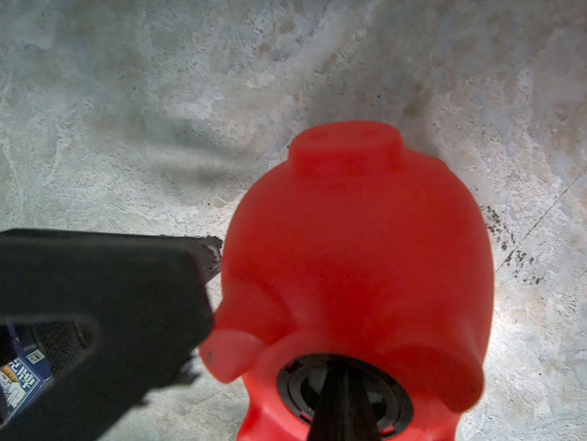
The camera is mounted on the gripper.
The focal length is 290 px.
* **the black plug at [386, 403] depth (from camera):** 8 cm
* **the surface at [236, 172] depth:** 19 cm
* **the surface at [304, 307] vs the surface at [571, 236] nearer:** the surface at [304, 307]
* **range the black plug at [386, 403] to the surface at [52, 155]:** 27 cm
